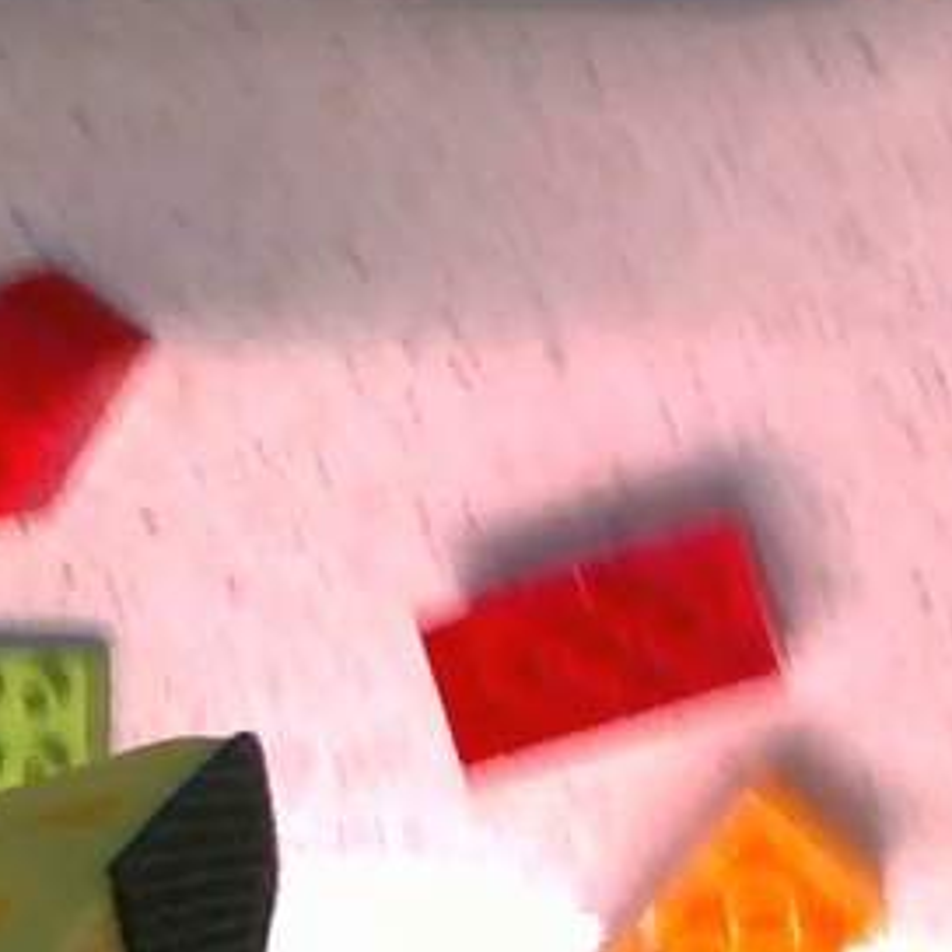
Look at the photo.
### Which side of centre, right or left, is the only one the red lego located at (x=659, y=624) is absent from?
Left.

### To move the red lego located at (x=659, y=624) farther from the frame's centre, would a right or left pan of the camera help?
Left.

